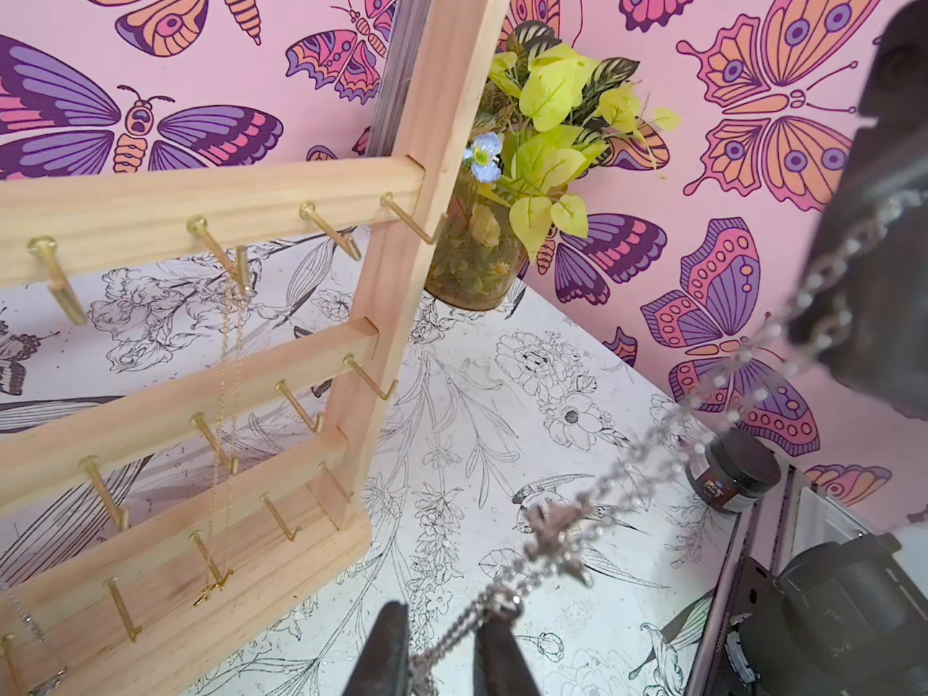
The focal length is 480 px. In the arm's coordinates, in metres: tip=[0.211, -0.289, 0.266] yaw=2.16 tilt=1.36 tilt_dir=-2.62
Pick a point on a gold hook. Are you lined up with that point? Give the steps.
Gold hook: pixel (42, 245)
Where the gripper would land, going straight down: below the image
Gap right in the image ≈ -0.113 m
Gap up in the image ≈ 0.074 m
Image right, in the arm's axes = (cos(yaw), sin(yaw)) = (cos(2.16), sin(2.16)) = (-0.556, 0.831)
Image up, in the arm's axes = (-sin(yaw), cos(yaw)) = (-0.831, -0.556)
Move = gap right * image right + gap up * image up = -0.113 * (-0.556, 0.831) + 0.074 * (-0.831, -0.556) = (0.001, -0.135) m
Goal = tip + move = (0.211, -0.289) + (0.001, -0.135) = (0.212, -0.424) m
Length of the move = sqrt(0.001^2 + (-0.135)^2) = 0.135 m
Lined up (within 0.02 m)? 0.135 >= 0.02, so no
